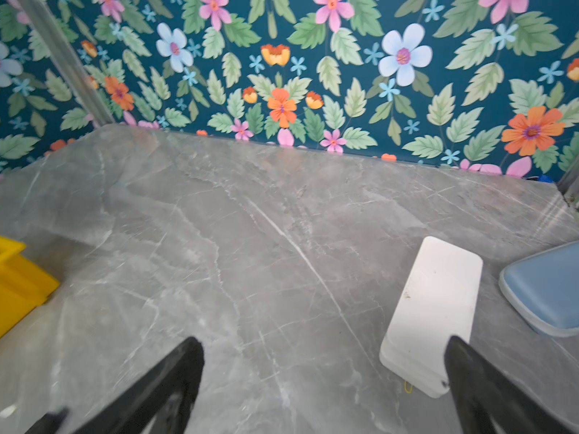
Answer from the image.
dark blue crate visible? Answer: no
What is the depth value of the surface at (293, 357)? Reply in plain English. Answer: The scene depth at the surface at (293, 357) is 27.1 cm.
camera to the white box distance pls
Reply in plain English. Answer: Measured from the camera, the white box is 22.4 cm away.
